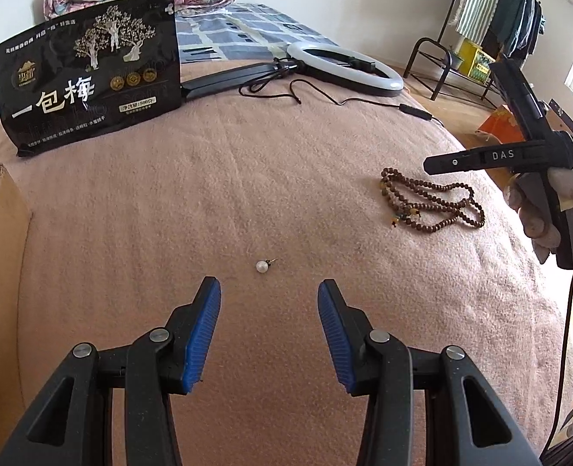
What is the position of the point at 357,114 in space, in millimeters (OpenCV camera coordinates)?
(107, -171, 353)

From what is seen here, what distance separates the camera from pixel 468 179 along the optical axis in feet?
1.050

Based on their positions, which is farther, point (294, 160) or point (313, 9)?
point (313, 9)

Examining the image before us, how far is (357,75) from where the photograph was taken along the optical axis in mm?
381

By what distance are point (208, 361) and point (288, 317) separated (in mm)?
59

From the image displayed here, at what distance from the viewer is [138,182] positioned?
8.18 inches

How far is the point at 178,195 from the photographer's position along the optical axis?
0.686 ft

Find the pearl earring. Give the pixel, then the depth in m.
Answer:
(262,265), 0.185 m

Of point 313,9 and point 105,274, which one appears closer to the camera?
point 105,274

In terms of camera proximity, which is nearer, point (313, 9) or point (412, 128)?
point (412, 128)

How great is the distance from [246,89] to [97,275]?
1.019 feet

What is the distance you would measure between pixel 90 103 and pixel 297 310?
0.300 metres

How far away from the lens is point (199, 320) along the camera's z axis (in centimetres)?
8.6

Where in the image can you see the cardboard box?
[3, 221]

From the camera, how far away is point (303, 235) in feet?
0.691

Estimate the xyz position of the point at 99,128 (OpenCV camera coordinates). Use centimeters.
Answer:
(-21.8, -12.0, 23.8)

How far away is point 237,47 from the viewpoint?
478mm

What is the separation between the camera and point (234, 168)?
23.9 centimetres

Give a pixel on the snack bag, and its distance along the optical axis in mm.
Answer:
(89,74), 193 mm

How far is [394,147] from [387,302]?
21.9 cm
